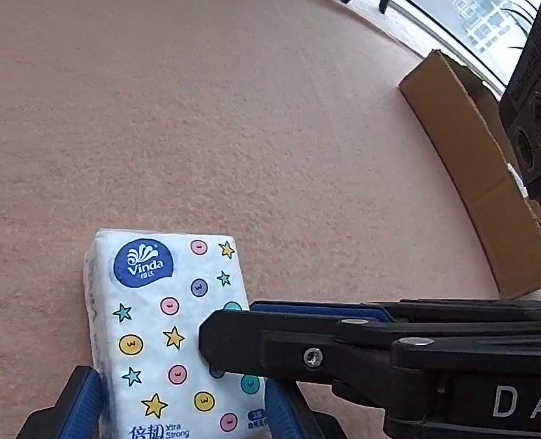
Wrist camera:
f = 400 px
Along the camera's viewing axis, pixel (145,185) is 17.2 cm out.
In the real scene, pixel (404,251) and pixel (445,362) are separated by 20.9 cm, point to point.
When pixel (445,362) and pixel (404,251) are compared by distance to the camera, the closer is pixel (445,362).
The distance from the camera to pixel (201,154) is 20.0 cm.
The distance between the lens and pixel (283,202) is 21.8 cm.
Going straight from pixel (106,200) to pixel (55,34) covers 11.5 cm.
